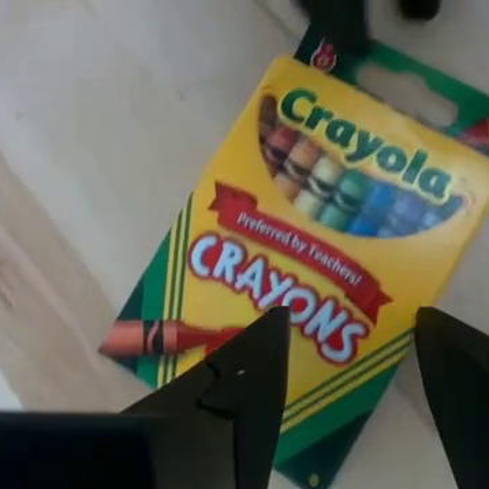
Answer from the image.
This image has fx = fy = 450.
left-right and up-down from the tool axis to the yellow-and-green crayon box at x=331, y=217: 0.6 centimeters to the left / 2.2 centimeters up
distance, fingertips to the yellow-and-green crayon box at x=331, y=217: 2.7 centimeters
